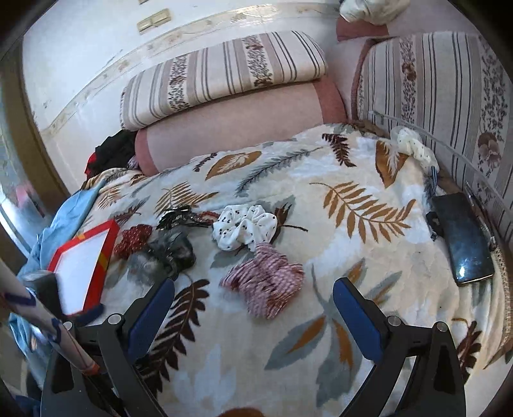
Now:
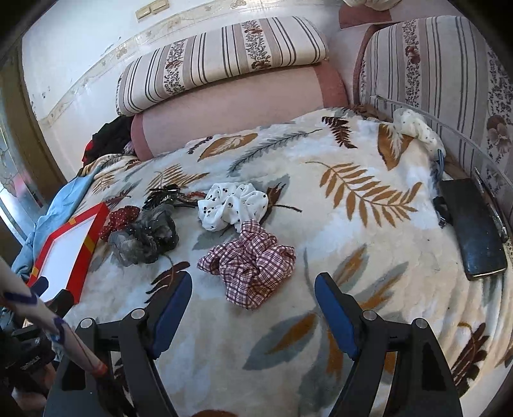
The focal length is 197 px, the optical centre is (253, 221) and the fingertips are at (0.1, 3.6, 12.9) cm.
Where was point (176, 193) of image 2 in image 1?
[188, 213]
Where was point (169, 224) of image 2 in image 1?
[187, 244]
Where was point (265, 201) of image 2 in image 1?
[275, 222]
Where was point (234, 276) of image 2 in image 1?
[253, 292]
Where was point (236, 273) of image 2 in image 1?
[255, 289]
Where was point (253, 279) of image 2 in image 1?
[270, 294]
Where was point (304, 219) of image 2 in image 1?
[310, 238]
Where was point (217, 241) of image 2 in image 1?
[233, 259]
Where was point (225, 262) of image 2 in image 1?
[245, 281]
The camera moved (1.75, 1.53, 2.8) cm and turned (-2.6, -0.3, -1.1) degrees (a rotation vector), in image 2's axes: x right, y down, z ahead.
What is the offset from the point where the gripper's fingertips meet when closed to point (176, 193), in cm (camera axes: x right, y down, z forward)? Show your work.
Match in image 1: (188, 213)
Lens distortion: too large to triangulate
Depth by eye ~ 30.3 cm
Right of the camera ~ -12.6 cm
Down from the camera ~ -4.7 cm
From the fingertips = (right, down, depth) - fingertips = (-12.6, -4.7, 30.3) - (0.1, 3.6, 12.9) = (-12.7, -8.3, 17.4) cm
If I closed now, would that point be between the fingertips? no
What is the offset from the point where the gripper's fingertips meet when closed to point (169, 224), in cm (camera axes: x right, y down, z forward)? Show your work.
Match in image 1: (187, 244)
Lens distortion: too large to triangulate
Depth by eye ~ 24.4 cm
Right of the camera ~ -11.1 cm
Down from the camera ~ 0.3 cm
From the fingertips = (right, down, depth) - fingertips = (-11.1, 0.3, 24.4) - (0.1, 3.6, 12.9) = (-11.2, -3.3, 11.5) cm
If I closed now, would that point be between the fingertips? no
